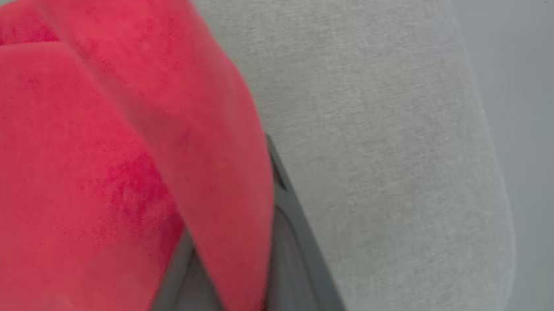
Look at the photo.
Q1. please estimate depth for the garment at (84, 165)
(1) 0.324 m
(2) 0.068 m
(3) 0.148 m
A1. (3) 0.148 m

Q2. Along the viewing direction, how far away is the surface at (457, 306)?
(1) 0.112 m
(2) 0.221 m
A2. (2) 0.221 m

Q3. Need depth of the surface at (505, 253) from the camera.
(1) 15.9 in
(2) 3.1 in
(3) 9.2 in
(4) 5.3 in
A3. (3) 9.2 in

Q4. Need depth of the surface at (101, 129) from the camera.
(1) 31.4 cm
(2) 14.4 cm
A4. (2) 14.4 cm

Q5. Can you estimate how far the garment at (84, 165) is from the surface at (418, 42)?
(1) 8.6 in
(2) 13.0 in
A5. (1) 8.6 in

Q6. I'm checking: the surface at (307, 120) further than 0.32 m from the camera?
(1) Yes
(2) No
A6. (2) No

